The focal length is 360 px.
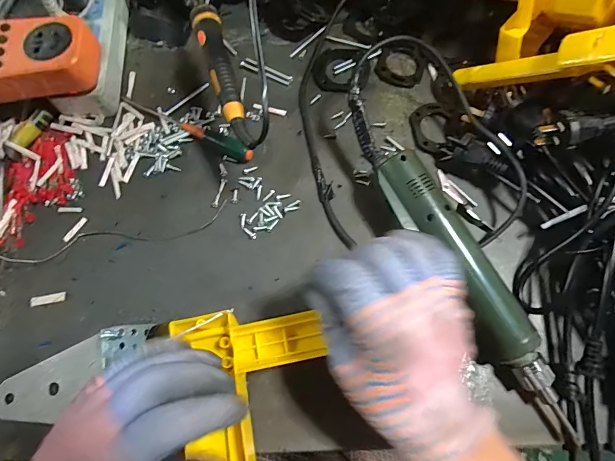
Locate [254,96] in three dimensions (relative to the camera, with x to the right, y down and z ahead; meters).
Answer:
(-0.057, -0.142, 0.377)

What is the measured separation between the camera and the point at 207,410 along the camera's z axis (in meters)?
0.187

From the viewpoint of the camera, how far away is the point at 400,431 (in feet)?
0.633

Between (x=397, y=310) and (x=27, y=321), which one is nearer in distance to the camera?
(x=397, y=310)

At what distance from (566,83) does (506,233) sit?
0.446ft

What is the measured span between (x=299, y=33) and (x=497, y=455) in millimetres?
421

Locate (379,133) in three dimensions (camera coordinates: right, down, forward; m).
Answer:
(0.073, -0.098, 0.360)

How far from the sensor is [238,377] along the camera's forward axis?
0.264 meters

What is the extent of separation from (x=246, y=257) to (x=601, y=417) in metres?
0.313

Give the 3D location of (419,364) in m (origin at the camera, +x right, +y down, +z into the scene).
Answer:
(0.059, 0.071, 0.187)

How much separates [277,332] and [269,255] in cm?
7.3

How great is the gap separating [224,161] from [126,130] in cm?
10.8

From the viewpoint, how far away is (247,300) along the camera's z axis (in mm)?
307

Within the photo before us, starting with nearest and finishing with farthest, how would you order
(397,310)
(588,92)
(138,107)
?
(397,310), (588,92), (138,107)

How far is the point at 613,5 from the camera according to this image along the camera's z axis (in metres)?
0.317

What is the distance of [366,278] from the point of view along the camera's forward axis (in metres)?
0.193

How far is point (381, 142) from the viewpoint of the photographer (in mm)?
358

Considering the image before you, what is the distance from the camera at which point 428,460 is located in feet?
0.632

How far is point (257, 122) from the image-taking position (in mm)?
365

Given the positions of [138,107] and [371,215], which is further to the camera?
[138,107]

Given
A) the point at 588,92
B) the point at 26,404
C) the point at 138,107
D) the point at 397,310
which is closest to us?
the point at 397,310

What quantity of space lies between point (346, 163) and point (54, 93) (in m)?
0.285
